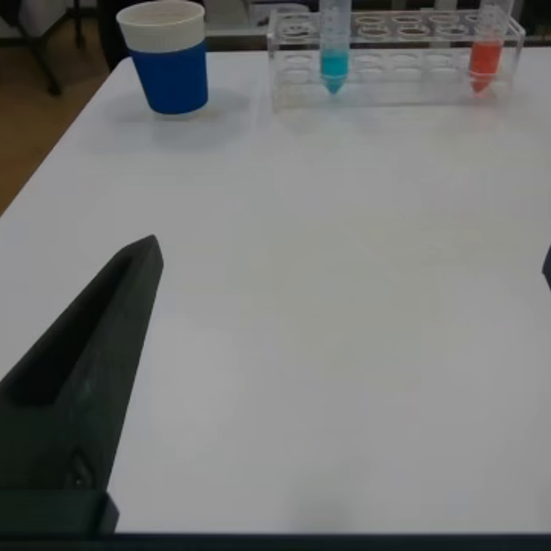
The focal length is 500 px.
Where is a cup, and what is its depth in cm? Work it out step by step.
Position in the image: (161, 25)
Opposite edges: (132, 59), (204, 56)
Span in pixels = sqrt((204 - 132)^2 + (59 - 56)^2) = 72 px
Physical span: about 6.4 cm
Distance from the camera = focal length * physical span / span in pixels = 500 * 6.4 / 72 = 44.4 cm
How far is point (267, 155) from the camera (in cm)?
43.4
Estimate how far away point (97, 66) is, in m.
2.484
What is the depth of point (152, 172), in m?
0.415
